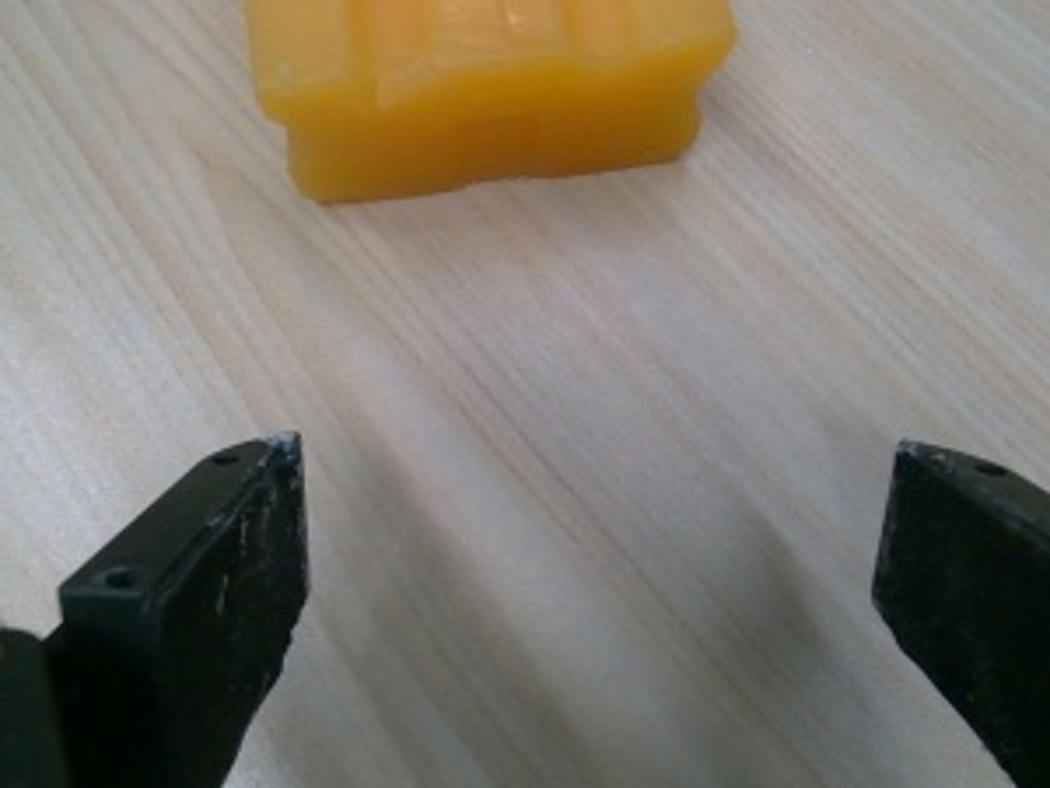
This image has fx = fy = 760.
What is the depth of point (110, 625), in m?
0.06
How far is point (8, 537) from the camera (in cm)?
12.0
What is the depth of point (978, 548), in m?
0.08
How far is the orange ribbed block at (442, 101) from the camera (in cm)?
11.7
